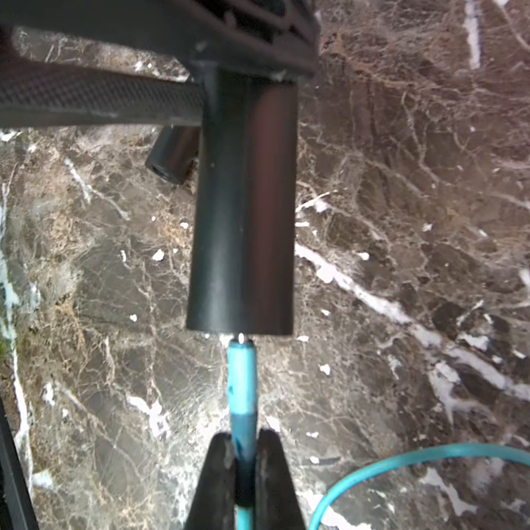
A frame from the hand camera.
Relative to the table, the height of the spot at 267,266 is 10.9cm.
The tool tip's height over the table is 8.8cm.
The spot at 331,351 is 0.0cm above the table.
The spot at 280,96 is 11.4cm above the table.
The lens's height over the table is 18.8cm.
